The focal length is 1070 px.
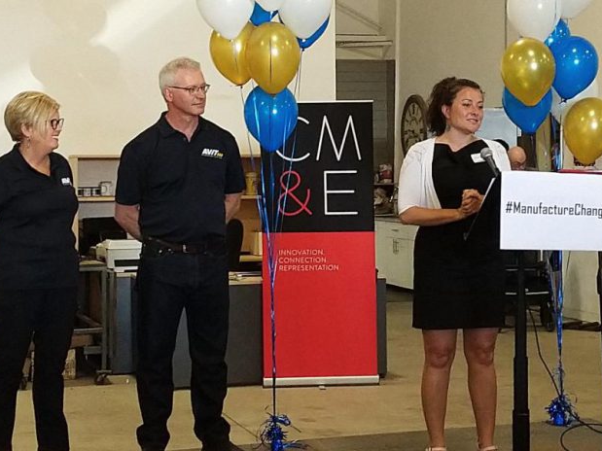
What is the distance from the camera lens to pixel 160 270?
4130mm

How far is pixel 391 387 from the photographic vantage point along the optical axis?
237 inches

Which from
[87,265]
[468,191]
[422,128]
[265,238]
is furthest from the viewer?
[422,128]

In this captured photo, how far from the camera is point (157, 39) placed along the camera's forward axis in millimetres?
7561

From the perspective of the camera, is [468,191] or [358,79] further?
[358,79]

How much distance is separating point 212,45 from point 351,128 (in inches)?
57.3

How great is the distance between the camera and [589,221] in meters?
3.55

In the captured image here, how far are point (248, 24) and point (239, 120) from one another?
304 centimetres

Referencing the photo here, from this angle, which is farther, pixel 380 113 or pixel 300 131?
pixel 380 113

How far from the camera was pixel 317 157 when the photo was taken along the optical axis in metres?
5.90

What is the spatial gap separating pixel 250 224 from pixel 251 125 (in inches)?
121

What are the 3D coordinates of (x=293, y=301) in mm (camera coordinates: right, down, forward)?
(-43, 423, 5930)

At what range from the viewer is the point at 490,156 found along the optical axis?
11.5ft

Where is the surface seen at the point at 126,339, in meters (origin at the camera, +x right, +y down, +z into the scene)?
(-1.03, 0.67, 6.30)

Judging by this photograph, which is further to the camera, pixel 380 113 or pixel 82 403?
pixel 380 113

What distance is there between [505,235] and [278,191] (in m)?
2.60

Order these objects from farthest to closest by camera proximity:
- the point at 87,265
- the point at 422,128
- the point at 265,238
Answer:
the point at 422,128
the point at 87,265
the point at 265,238

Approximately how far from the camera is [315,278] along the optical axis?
5942mm

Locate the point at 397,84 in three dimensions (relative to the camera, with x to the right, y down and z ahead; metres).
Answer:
(1.12, -1.64, 12.43)

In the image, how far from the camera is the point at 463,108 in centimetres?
396

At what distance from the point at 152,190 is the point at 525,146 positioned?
5.60m

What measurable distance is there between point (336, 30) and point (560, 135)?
24.5 ft

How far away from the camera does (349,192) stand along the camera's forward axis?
5.92 metres
